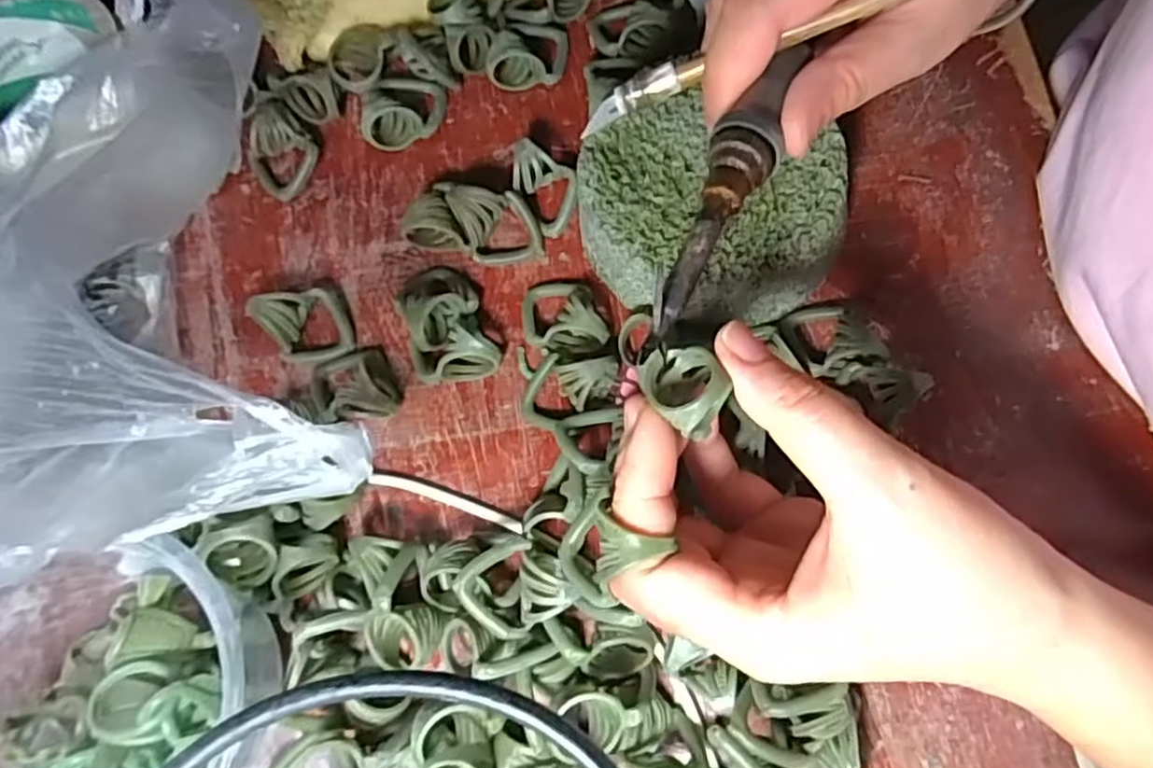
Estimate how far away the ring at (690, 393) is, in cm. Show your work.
Endpoints: (649, 355), (717, 423)
Actual size ≈ 2.7 cm
Size in the image = sqrt((717 - 649)^2 + (423 - 355)^2) = 96 px
Focal length ≈ 720 px
Depth = focal length * actual size / size in the image = 720 * 2.7 / 96 = 20.3 cm
